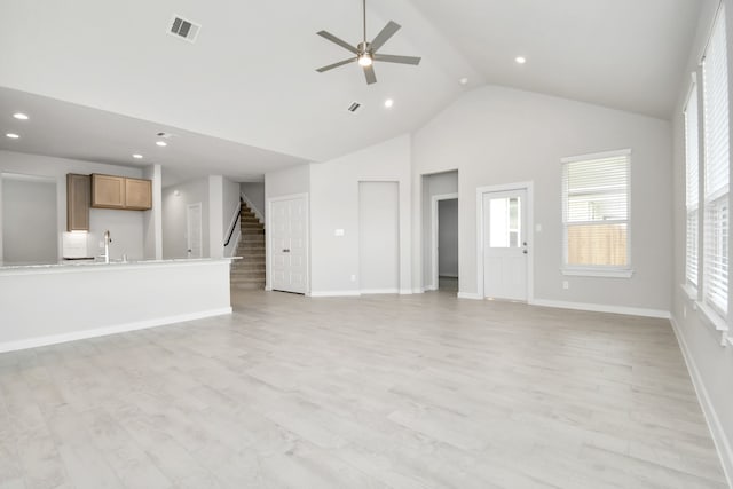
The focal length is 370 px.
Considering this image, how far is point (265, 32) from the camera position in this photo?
4320 millimetres

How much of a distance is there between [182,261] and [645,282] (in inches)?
268

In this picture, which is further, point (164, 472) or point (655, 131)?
point (655, 131)

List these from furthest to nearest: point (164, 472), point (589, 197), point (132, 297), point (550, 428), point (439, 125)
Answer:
1. point (439, 125)
2. point (589, 197)
3. point (132, 297)
4. point (550, 428)
5. point (164, 472)

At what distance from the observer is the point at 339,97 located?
5922mm

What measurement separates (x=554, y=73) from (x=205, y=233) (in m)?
8.23

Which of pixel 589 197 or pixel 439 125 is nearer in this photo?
pixel 589 197

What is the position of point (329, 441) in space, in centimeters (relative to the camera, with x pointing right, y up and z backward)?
(-21, -113, -212)

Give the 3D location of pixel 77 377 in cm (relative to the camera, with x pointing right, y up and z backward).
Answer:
(-246, -113, -316)

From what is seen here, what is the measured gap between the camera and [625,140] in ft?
18.3

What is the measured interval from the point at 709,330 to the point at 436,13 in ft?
14.2

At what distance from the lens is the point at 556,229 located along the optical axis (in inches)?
247

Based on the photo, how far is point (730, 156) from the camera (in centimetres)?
184

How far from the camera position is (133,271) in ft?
16.1

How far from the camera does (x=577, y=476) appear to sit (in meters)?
1.77

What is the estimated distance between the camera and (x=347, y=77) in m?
5.52

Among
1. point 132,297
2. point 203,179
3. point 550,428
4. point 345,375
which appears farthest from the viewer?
point 203,179

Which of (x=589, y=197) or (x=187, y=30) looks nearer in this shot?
(x=187, y=30)

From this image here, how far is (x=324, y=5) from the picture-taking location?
4.32 metres

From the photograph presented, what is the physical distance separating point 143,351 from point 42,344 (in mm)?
1302

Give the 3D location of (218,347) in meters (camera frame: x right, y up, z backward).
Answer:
(-1.60, -1.11, -3.99)

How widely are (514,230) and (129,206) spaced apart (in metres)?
7.38

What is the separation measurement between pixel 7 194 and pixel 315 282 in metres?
7.75
